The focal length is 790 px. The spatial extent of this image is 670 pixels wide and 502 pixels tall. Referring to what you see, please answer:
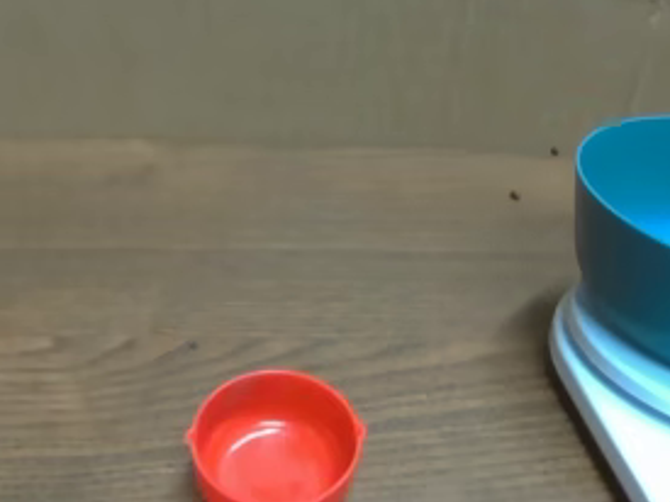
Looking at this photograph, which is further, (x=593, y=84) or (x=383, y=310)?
(x=593, y=84)

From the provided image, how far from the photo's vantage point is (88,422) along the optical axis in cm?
33.7

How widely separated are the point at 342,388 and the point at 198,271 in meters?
0.124

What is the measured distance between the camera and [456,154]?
0.621m

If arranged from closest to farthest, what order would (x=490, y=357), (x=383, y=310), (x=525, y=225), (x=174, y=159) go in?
(x=490, y=357)
(x=383, y=310)
(x=525, y=225)
(x=174, y=159)

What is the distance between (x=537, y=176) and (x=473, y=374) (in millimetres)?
250

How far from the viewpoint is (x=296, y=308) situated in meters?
0.424

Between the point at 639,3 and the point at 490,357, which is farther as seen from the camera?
the point at 639,3

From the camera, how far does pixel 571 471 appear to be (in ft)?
1.103

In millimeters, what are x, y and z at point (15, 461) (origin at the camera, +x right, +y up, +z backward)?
(-129, -85, -315)

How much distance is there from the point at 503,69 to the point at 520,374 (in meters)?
0.294

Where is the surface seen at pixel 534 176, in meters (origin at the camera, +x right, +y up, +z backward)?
(0.148, 0.055, -0.594)

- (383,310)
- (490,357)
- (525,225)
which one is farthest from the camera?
(525,225)

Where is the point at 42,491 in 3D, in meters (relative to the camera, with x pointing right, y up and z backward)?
(-0.114, -0.093, -0.304)

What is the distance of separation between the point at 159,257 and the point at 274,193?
10.9 cm

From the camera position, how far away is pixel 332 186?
55.7cm

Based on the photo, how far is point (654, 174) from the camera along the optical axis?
41.6 cm

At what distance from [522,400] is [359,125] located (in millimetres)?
302

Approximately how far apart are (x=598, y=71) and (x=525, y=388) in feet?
1.070

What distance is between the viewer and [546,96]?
0.617 metres

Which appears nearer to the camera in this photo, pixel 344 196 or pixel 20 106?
pixel 344 196

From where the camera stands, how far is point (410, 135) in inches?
24.53

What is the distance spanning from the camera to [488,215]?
1.749 feet
